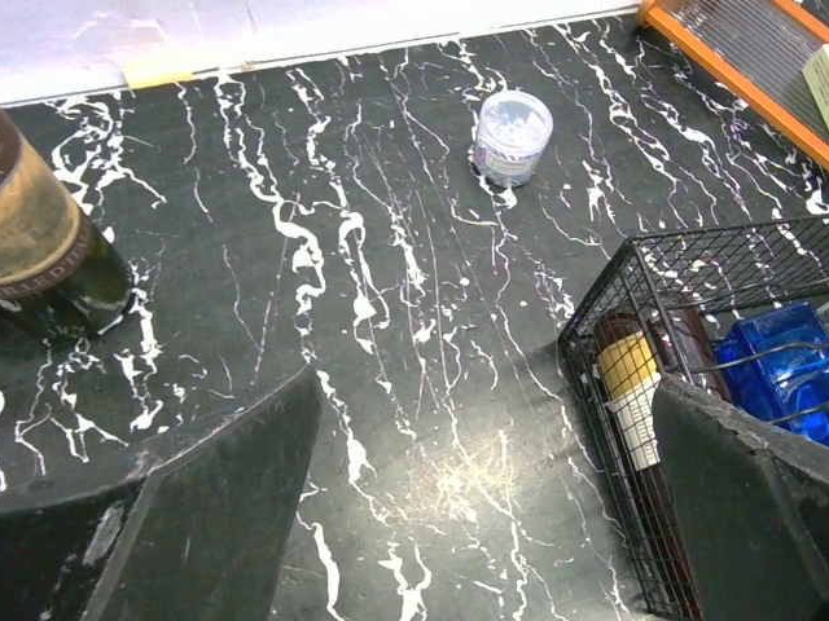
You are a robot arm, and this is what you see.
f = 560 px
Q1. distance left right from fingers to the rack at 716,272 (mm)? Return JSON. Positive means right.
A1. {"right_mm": 198}

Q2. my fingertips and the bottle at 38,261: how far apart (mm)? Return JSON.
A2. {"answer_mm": 281}

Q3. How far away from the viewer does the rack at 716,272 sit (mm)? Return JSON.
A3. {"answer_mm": 484}

